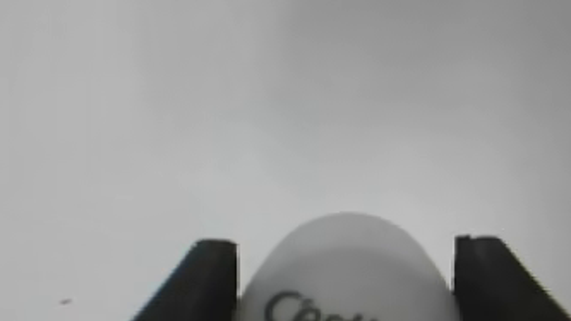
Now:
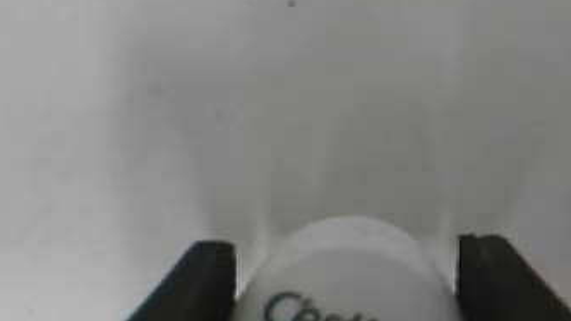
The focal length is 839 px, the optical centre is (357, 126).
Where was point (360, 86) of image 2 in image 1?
[565, 22]
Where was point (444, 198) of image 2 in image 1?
out of view
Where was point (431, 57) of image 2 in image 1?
out of view
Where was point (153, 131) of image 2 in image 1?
[418, 46]
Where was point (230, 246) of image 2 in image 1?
on the gripper
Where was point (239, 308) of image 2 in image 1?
on the gripper
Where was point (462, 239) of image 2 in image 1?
on the gripper
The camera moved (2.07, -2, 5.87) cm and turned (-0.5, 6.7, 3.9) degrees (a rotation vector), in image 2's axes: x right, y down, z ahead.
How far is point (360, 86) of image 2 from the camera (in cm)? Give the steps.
In image 1: (565, 22)
Lens distortion: small
Corrected for the turn = (565, 22) rotated by (0.5, -6.7, -3.9) degrees = (456, 6)
Shift in x = 456 - 360 = 96 px
Pixels from centre = 456 - 357 = 99 px
Depth = (focal length · move right - pixels from centre · move ahead) / shift = (839 · 2.07 - 99 · 5.87) / 96 = (1736.73 - 581.13) / 96 = 1155.6 / 96 = 12.0 cm
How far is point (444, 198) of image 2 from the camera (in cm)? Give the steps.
In image 1: out of view, so can't triangulate
Estimated depth ≈ 12.6 cm
